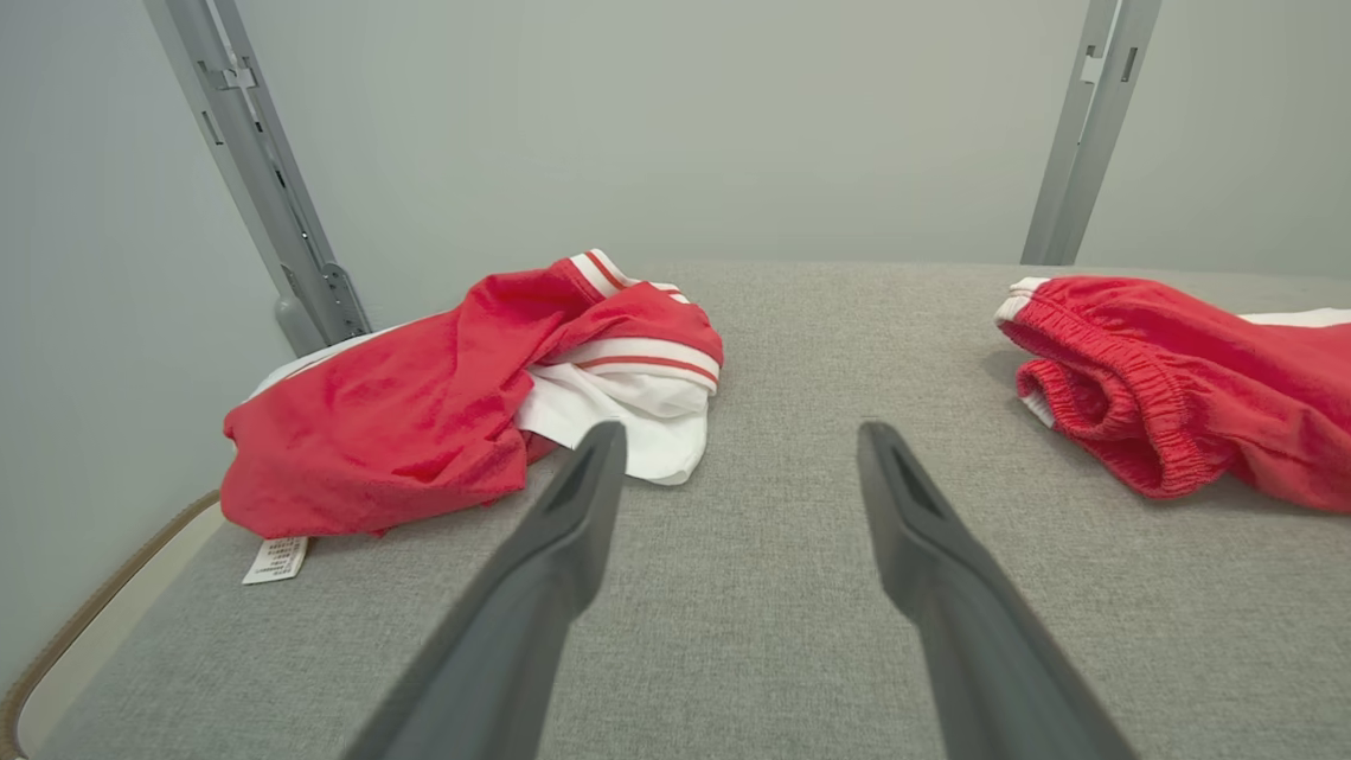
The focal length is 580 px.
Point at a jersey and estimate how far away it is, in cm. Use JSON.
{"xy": [440, 404], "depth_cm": 27.9}
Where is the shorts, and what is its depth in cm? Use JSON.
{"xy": [1246, 390], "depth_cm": 23.2}
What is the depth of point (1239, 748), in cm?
17.7
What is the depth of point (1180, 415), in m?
0.234
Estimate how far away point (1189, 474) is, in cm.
23.1
